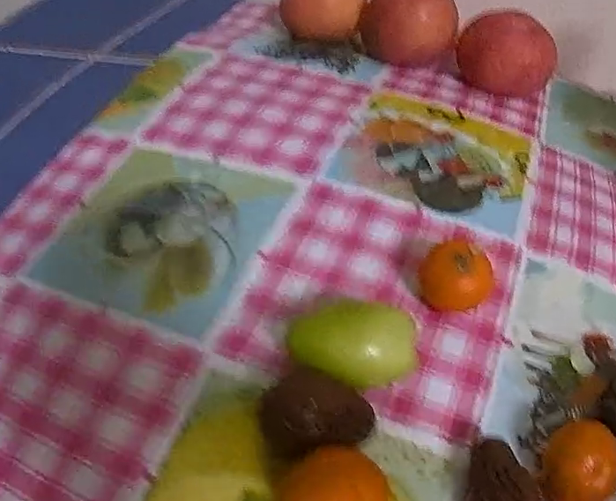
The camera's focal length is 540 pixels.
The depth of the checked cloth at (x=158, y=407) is 21.6 centimetres.
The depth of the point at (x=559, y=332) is 24.9 centimetres.
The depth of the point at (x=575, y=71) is 43.5 centimetres.
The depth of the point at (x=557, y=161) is 34.1 centimetres.
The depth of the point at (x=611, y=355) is 24.1 centimetres.
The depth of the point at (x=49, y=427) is 20.7 centimetres.
